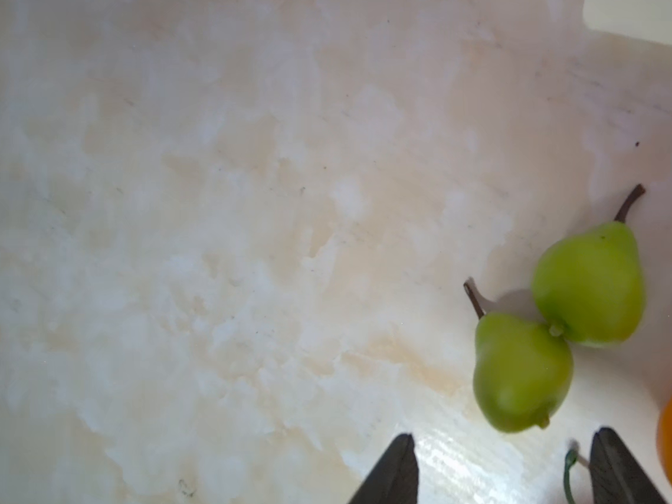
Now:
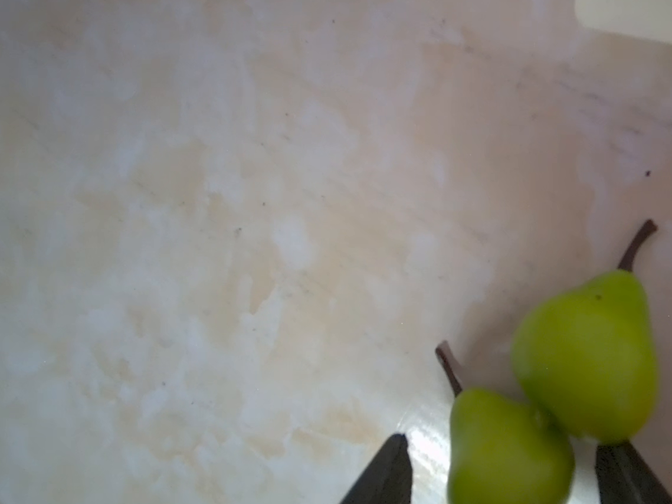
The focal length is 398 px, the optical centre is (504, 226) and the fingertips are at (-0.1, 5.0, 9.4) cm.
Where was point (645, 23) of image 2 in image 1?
[636, 26]
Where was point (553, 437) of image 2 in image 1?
[557, 344]
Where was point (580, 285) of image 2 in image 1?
[584, 232]
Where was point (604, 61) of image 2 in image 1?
[605, 56]
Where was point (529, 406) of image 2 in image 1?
[539, 320]
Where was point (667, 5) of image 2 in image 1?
[653, 13]
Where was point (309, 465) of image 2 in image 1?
[355, 382]
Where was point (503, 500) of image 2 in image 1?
[516, 389]
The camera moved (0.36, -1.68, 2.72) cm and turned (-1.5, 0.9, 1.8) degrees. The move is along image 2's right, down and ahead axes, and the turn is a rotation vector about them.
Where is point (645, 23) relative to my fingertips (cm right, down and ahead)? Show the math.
Match in image 1: (636, 26)
Lens distortion: small
Without the rotation = (636, 26) rotated by (1.5, -0.9, -1.8) degrees = (624, 10)
Parallax in x = 624 - 645 = -21 px
Pixels from centre = 624 - 504 = 120 px
Depth = (focal length * move right - pixels from centre * move ahead) / parallax = (398 * 0.36 - 120 * 2.72) / (-21) = (143.28 - 326.4) / (-21) = -183.12 / (-21) = 8.7 cm
Right of the camera ~ 3.1 cm
Down from the camera ~ -4.2 cm
Offset = (right, down, depth) - fingertips = (3.1, -4.2, 8.7) - (-0.1, 5.0, 9.4) = (3.2, -9.2, -0.7) cm
If I closed now, would that point be between the fingertips? no
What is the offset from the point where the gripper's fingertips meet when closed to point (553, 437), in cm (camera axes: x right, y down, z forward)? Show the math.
Match in image 1: (557, 344)
Lens distortion: small
Without the rotation = (557, 344) rotated by (1.5, -0.9, -1.8) degrees = (554, 331)
Parallax in y = 331 - 437 = -106 px
Pixels from centre = 331 - 226 = 105 px
Depth = (focal length * move down - pixels from centre * move ahead) / parallax = (398 * (-1.68) - 105 * 2.72) / (-106) = (-668.64 - 285.6) / (-106) = -954.24 / (-106) = 9.0 cm
Right of the camera ~ 1.1 cm
Down from the camera ~ 4.5 cm
Offset = (right, down, depth) - fingertips = (1.1, 4.5, 9.0) - (-0.1, 5.0, 9.4) = (1.2, -0.5, -0.4) cm
If I closed now, would that point be between the fingertips? yes
